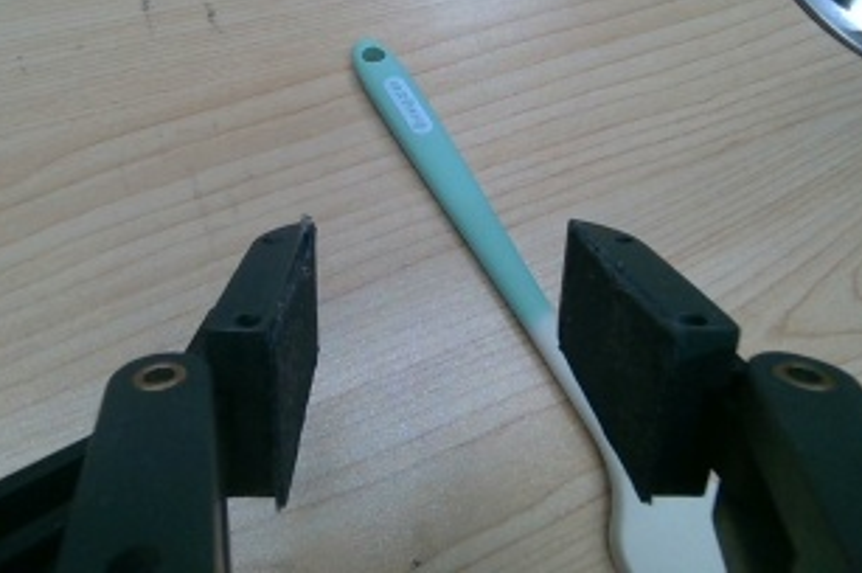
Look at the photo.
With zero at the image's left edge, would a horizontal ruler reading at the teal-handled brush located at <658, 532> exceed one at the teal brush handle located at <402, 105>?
Yes.

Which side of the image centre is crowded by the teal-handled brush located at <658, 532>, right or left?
Right.

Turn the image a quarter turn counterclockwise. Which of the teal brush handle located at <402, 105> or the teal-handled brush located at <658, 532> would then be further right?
The teal-handled brush.

